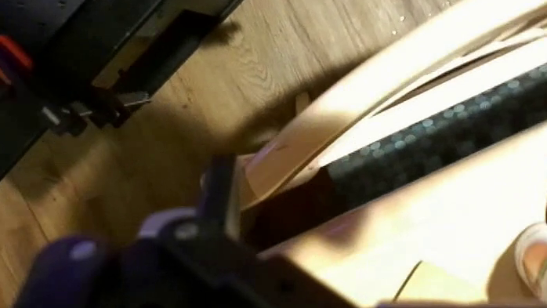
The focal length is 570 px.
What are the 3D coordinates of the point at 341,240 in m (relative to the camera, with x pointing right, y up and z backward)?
(0.056, -0.070, -0.475)

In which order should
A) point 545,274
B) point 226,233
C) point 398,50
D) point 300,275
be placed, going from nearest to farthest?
1. point 300,275
2. point 226,233
3. point 398,50
4. point 545,274

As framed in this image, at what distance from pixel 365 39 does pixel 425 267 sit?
89.7 centimetres

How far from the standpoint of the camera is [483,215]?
1.507 ft

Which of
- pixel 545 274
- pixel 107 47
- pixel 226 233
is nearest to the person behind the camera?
pixel 226 233

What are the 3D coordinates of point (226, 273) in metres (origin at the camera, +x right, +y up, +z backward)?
(-0.008, -0.020, -0.097)

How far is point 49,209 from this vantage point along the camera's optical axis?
4.570ft

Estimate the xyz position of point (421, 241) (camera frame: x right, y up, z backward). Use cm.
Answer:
(11.9, -7.0, -46.8)

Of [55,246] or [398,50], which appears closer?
[55,246]

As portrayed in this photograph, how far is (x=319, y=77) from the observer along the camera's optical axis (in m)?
1.306

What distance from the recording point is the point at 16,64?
19.55 inches

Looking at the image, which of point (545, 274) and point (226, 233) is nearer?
point (226, 233)

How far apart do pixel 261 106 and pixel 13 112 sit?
832 millimetres

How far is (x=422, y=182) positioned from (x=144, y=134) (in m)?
0.978

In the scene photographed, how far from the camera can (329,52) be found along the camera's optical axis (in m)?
1.297

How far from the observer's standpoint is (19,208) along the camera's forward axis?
139.7cm

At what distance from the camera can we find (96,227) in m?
1.393

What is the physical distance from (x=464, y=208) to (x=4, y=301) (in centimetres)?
130.5

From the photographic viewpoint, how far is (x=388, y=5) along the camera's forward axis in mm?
1276

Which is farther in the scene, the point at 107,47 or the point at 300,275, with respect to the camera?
the point at 107,47

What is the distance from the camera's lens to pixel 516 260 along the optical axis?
0.460 metres

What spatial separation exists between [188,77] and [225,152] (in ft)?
0.636

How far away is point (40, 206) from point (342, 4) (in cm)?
85.5
